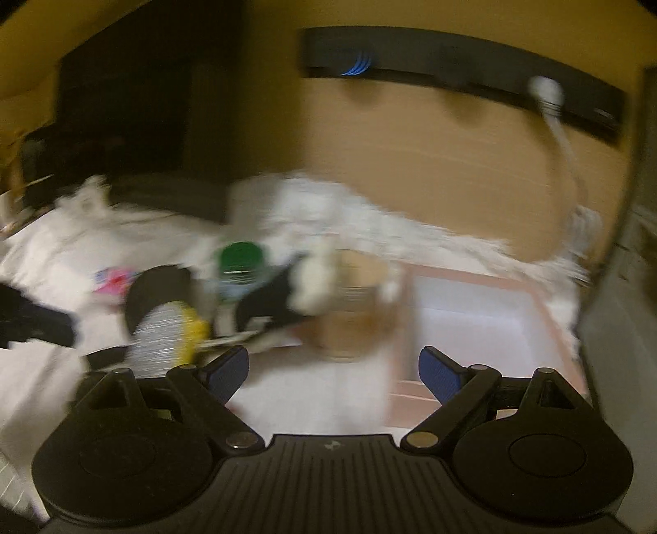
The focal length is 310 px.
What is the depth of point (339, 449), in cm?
5.6
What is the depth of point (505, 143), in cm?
34.2
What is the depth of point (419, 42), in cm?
30.2
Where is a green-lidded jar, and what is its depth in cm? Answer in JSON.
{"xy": [240, 260], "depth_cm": 33.8}
